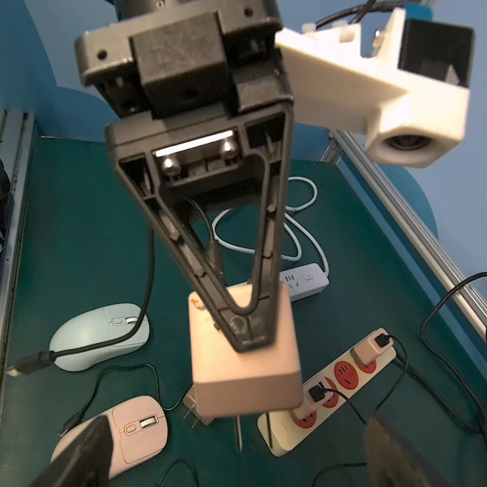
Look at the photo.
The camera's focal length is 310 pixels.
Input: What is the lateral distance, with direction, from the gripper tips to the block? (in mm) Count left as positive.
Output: -4
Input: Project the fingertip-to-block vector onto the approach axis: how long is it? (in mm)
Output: 22
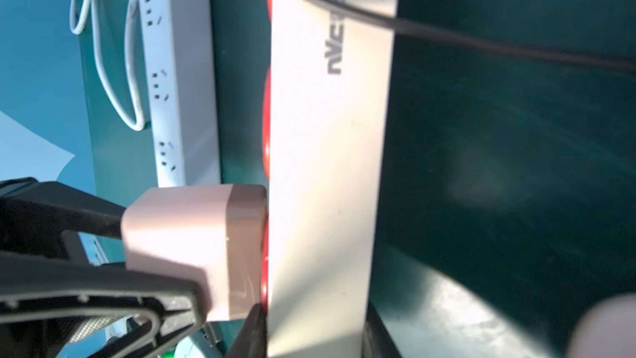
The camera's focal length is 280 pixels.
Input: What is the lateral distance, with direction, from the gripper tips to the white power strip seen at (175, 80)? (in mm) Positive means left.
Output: 74
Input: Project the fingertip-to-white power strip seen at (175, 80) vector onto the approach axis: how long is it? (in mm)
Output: 96
